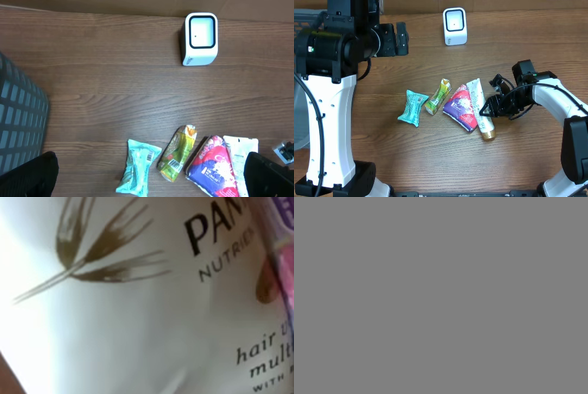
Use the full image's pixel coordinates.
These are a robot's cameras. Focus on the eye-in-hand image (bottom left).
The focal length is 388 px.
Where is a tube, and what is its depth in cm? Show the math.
Pixel: (98, 314)
Opposite edges: (1, 351), (245, 202)
Span in the image = √((245 - 1)² + (351 - 202)²) = 286 px
Actual span ≈ 5.6 cm
Distance from the camera = focal length · actual span / span in the image = 388 · 5.6 / 286 = 7.6 cm
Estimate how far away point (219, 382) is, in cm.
8.1
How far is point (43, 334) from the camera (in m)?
0.071
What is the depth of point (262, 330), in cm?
8.1
